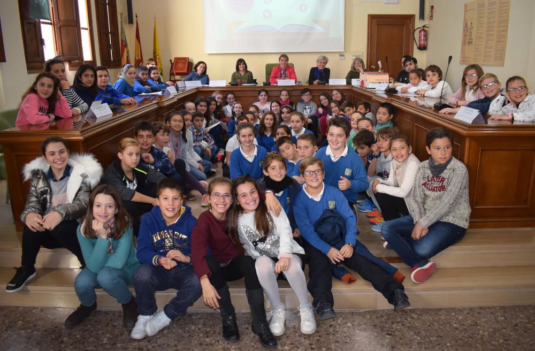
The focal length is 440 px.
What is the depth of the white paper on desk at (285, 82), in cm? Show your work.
Edges: (277, 82), (295, 82)
Real span ≈ 29.0 cm
Apparent span = 295 - 277 = 18 px
Depth = focal length × real span / apparent span = 440 × 29.0 / 18 = 708.9 cm
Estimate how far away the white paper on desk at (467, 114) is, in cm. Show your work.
Edges: (454, 114), (484, 122)
Real span ≈ 19.4 cm
Apparent span = √((484 - 454)² + (122 - 114)²) = 31 px
Depth = focal length × real span / apparent span = 440 × 19.4 / 31 = 275.4 cm
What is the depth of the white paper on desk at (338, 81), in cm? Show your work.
Edges: (328, 81), (346, 81)
Real span ≈ 28.0 cm
Apparent span = 346 - 328 = 18 px
Depth = focal length × real span / apparent span = 440 × 28.0 / 18 = 684.4 cm
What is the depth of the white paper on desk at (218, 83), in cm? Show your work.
Edges: (208, 83), (226, 83)
Real span ≈ 28.5 cm
Apparent span = 226 - 208 = 18 px
Depth = focal length × real span / apparent span = 440 × 28.5 / 18 = 696.7 cm
